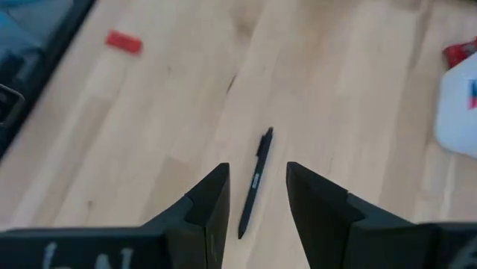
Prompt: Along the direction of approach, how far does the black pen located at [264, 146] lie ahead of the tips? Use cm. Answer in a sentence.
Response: For the fingertips to be even with the black pen located at [264, 146], the arm must advance 20.0 cm.

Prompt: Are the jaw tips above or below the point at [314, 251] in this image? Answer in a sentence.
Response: The jaw tips appear above the point at [314, 251] in the image.

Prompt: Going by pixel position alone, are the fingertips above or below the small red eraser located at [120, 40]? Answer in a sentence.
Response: In the image, the fingertips are below the small red eraser located at [120, 40].

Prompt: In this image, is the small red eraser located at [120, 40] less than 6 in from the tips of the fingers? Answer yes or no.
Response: no

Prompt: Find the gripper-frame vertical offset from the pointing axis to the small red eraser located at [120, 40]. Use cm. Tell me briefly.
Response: Move 5.9 cm up.

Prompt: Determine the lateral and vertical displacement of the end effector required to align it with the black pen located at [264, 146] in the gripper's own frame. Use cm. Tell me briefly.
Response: Shift 2.4 cm to the right and 7.4 cm down.

